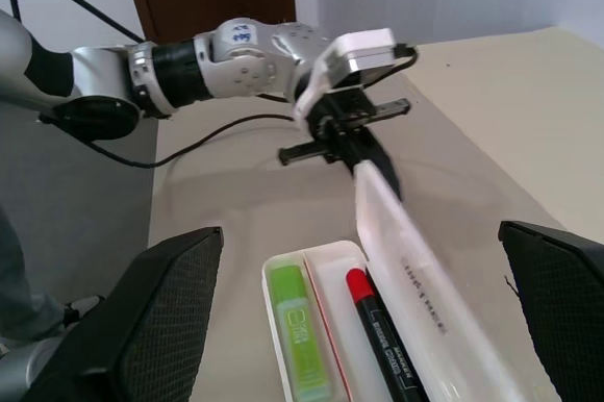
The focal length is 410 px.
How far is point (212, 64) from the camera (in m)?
0.349
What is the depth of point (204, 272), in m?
0.088
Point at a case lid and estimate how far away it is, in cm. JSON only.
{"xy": [408, 280], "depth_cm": 27.1}
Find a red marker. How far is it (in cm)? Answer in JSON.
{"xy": [394, 365], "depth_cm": 26.1}
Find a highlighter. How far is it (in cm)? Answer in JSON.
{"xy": [306, 370], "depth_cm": 26.9}
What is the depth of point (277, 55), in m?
0.352
